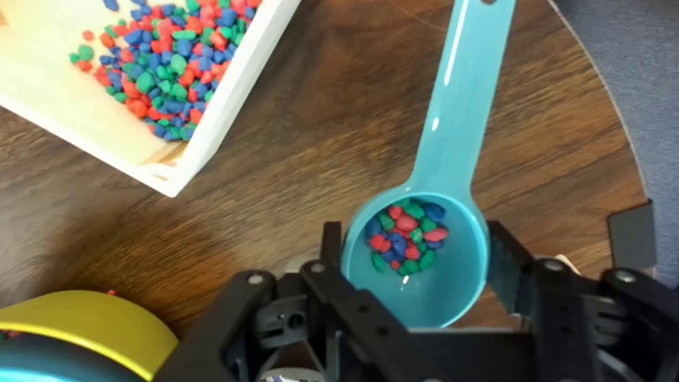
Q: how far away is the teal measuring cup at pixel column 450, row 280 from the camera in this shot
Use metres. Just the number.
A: 0.176
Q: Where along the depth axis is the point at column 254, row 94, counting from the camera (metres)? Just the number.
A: 0.211
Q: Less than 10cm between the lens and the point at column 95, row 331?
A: no
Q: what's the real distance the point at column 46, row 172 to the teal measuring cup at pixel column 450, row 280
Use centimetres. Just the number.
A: 24.0
